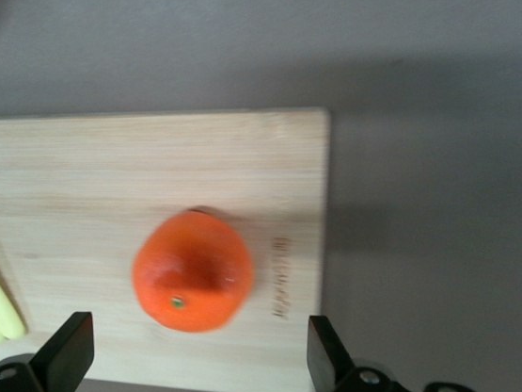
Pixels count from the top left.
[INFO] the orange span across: 68 mm
